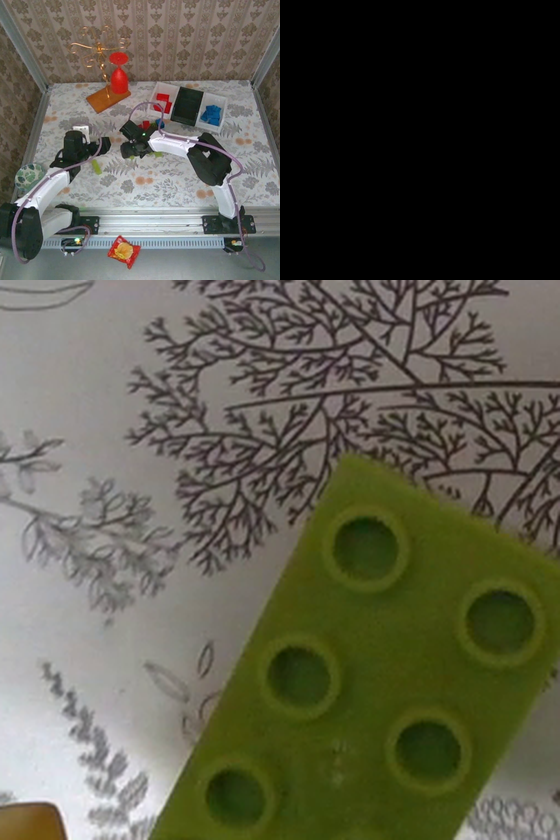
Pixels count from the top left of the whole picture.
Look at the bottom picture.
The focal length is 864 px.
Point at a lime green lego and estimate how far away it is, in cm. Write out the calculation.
Location: (363, 748)
Endpoints: (228, 686), (467, 814)
Span in the image = √((467 - 228)² + (814 - 686)²) = 271 px
True span ≈ 3.0 cm
Distance = focal length · true span / span in the image = 864 · 3.0 / 271 = 9.6 cm
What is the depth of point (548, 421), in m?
0.110
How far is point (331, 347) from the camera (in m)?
0.114
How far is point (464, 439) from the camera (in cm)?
11.2
